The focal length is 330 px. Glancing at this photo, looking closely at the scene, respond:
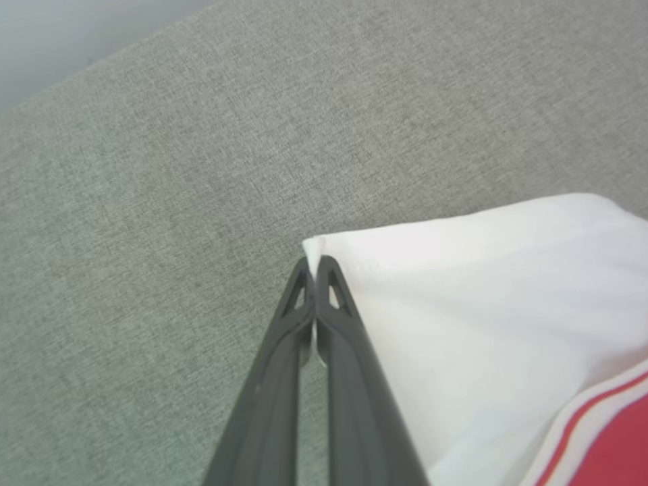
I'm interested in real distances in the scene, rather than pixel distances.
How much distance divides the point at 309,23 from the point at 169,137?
84 mm

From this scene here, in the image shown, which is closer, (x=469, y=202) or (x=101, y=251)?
(x=101, y=251)

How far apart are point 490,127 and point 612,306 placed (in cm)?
9.3

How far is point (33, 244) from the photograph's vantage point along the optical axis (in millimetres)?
118

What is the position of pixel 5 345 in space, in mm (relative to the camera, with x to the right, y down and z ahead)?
(-118, 38, 110)

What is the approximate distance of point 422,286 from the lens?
136 mm

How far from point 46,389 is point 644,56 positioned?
31.4 centimetres

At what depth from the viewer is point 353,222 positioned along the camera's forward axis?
0.134 meters

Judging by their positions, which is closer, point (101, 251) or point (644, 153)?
point (101, 251)

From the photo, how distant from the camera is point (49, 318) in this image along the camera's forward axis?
0.372ft

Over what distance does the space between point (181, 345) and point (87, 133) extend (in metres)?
0.096

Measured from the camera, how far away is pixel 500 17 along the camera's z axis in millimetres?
164

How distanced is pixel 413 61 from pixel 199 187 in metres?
0.111

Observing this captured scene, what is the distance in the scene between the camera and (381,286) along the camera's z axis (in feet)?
0.436

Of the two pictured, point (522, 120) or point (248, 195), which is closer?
point (248, 195)

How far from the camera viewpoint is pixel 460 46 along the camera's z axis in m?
0.157

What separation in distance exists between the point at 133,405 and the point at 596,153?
8.77 inches

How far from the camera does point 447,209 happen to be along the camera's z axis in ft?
0.458

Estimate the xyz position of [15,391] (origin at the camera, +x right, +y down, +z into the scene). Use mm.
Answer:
(-112, 54, 107)

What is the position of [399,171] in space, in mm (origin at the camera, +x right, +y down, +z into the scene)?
(32, -30, 140)

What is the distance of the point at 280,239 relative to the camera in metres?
0.128
